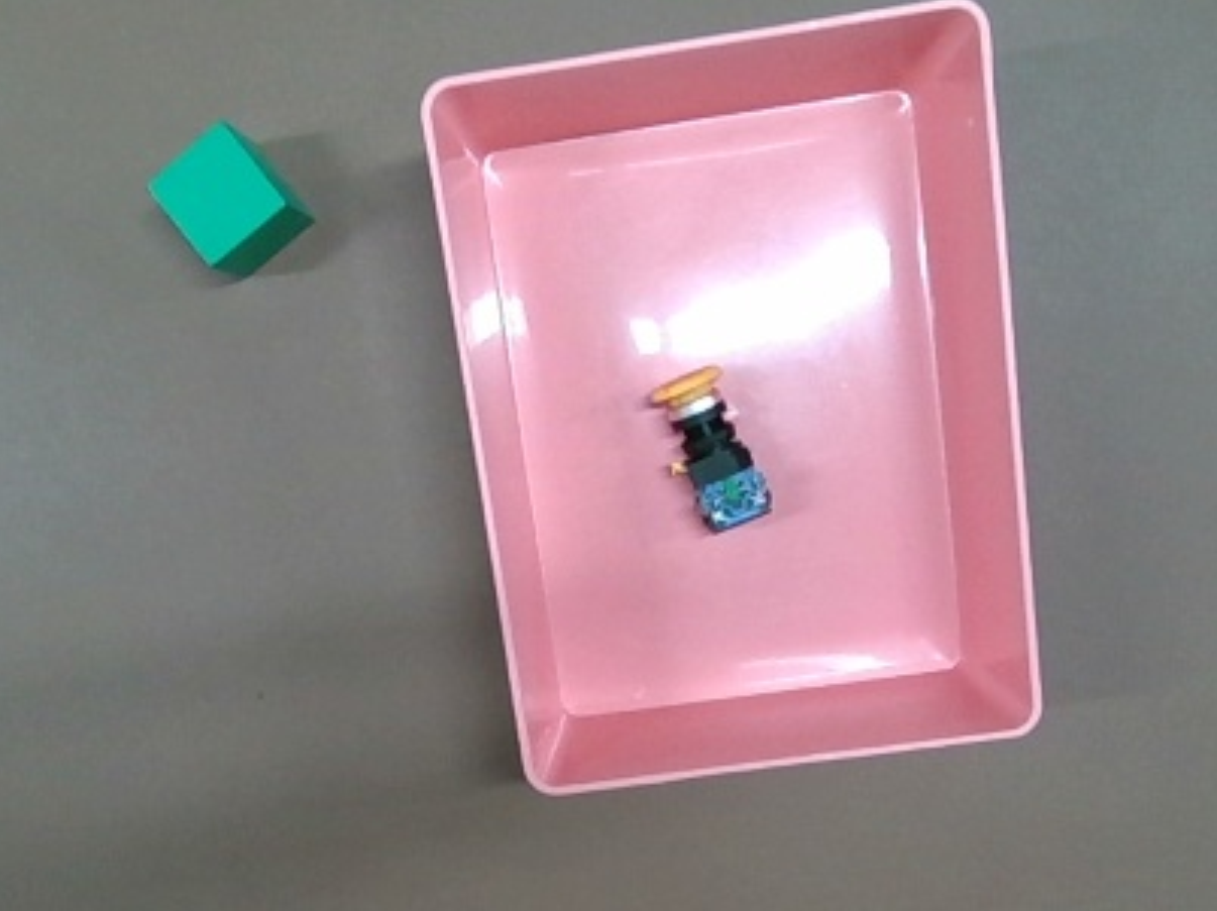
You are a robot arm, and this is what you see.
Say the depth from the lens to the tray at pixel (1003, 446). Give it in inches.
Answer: The camera is 21.0 inches from the tray at pixel (1003, 446).
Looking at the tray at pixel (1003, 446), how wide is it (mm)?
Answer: 246 millimeters, roughly.
